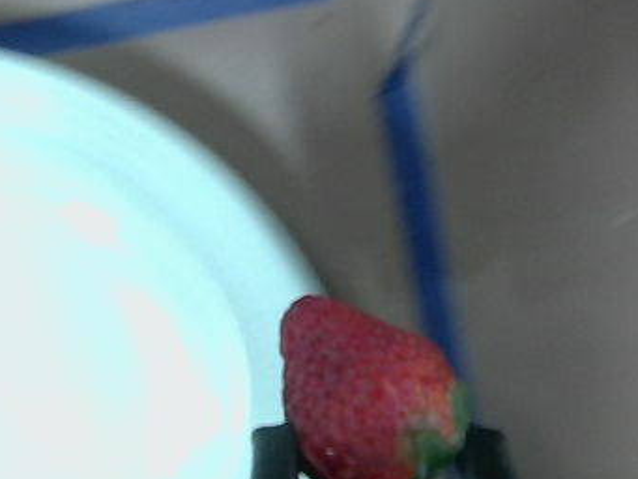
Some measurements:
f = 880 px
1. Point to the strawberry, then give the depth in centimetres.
(365,399), 15 centimeters
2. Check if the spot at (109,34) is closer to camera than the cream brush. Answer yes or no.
Not in frame
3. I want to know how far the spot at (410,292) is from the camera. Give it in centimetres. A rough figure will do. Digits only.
24
